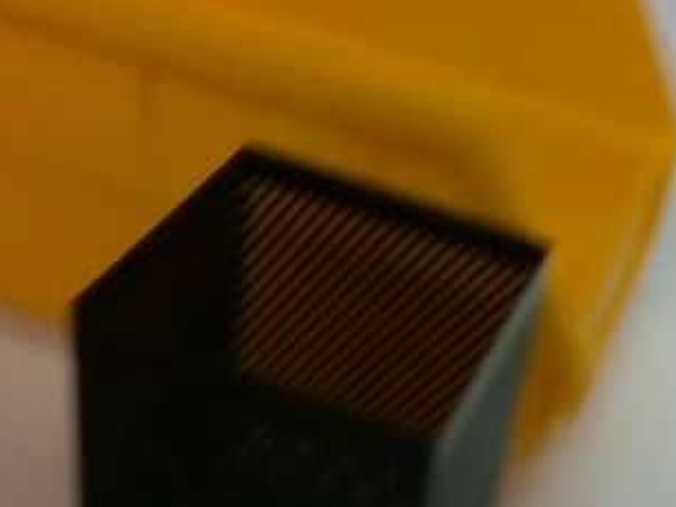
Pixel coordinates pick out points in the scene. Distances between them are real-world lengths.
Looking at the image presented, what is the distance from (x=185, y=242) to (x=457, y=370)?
69mm

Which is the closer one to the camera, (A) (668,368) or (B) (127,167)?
(B) (127,167)

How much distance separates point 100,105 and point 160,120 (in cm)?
1.6

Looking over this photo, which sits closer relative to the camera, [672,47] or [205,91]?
[205,91]

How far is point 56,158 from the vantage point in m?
0.36

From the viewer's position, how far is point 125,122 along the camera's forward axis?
346 millimetres

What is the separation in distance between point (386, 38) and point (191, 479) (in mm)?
224

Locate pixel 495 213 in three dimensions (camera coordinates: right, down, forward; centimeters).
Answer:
(3.6, -0.9, 30.9)

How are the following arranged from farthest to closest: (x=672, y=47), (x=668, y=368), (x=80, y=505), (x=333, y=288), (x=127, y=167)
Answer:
(x=672, y=47)
(x=668, y=368)
(x=127, y=167)
(x=333, y=288)
(x=80, y=505)

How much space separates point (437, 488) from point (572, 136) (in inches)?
8.50

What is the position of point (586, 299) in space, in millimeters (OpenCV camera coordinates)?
(65, 12, 348)

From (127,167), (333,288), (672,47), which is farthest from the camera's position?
(672,47)

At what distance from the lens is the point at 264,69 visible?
0.31 m

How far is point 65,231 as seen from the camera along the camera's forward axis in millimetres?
379

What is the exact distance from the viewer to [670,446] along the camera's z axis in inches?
15.43

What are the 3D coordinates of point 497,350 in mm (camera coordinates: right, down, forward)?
(30, 18, 249)

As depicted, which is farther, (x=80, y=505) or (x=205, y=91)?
(x=205, y=91)

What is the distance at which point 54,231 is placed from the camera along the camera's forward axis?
38.1cm

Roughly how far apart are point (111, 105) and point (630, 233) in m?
0.15

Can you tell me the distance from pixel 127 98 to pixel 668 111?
175 mm

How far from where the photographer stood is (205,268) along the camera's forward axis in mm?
291

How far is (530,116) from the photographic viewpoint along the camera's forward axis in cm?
43.0

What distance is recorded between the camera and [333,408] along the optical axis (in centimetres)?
22.7
